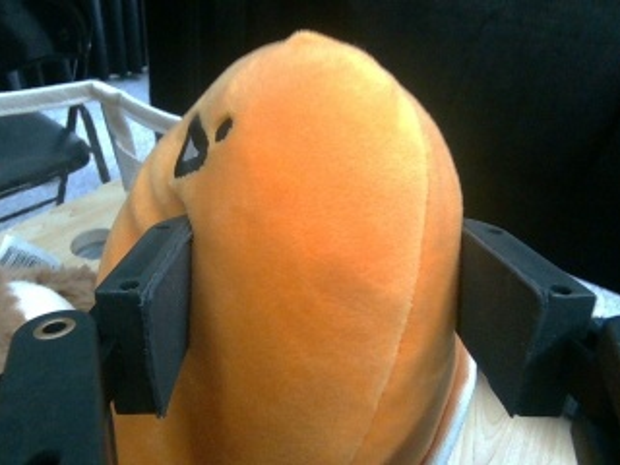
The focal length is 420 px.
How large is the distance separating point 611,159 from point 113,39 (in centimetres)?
223.5

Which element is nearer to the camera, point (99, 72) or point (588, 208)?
point (588, 208)

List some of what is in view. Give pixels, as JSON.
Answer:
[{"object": "orange plush", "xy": [320, 262]}]

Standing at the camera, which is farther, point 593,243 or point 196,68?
point 196,68

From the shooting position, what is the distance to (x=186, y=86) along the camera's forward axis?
1392 millimetres

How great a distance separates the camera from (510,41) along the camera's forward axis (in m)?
1.058

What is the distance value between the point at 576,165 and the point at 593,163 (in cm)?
3.6

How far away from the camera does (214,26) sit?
132.5 cm

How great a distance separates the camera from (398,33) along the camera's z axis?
46.90 inches

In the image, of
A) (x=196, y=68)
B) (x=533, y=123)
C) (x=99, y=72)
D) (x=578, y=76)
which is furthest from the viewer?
(x=99, y=72)

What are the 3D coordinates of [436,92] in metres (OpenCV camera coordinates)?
(0.354, -0.394, 1.202)

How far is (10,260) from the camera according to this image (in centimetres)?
21.0

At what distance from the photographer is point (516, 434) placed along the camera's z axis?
1.034ft

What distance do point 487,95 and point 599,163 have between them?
0.318 metres

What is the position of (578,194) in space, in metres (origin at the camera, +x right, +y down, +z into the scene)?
(0.694, -0.098, 1.129)

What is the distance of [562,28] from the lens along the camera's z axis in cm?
99.4

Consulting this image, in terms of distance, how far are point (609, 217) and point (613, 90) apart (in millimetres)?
322

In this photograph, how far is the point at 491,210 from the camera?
1.269m
